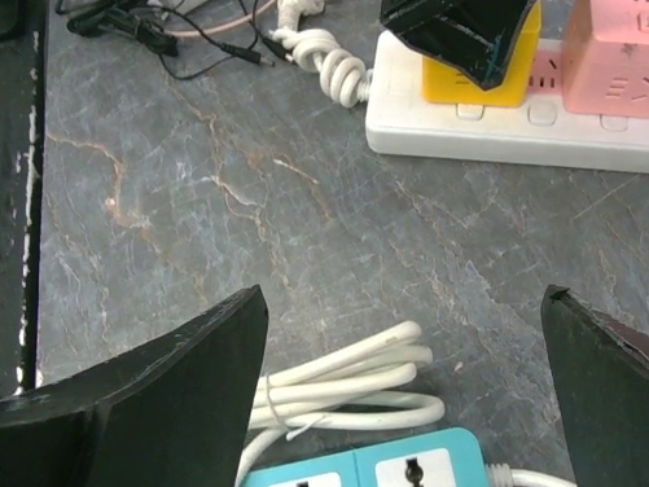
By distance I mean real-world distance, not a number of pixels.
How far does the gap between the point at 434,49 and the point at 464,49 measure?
0.01m

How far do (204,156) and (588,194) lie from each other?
242 mm

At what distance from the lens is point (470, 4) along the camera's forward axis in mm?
237

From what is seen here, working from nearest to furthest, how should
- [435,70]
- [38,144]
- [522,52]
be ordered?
[522,52] → [435,70] → [38,144]

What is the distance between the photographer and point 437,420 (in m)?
0.26

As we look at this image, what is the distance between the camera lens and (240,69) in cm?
39.8

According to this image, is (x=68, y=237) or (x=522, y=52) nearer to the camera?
(x=522, y=52)

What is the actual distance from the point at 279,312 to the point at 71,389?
0.764 ft

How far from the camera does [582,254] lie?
0.30m

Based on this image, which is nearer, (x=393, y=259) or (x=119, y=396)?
(x=119, y=396)

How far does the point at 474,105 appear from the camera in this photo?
31.6cm

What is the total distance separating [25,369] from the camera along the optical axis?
1.090 feet

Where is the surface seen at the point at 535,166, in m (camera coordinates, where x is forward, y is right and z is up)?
(0.331, 0.131, 0.048)

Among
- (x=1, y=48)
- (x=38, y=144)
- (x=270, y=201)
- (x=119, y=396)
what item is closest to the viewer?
(x=119, y=396)

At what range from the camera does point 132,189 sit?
1.214 feet

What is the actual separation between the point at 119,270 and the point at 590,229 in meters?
0.28

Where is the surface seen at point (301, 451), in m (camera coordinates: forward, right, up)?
(0.287, -0.010, -0.104)

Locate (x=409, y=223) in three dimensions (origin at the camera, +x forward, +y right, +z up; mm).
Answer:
(329, 52, 12)

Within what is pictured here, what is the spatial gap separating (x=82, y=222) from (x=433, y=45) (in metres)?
0.24

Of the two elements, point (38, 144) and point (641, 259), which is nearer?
point (641, 259)

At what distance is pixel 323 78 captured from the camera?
0.35m

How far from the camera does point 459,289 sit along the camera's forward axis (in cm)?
30.7

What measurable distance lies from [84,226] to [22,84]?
0.13 meters
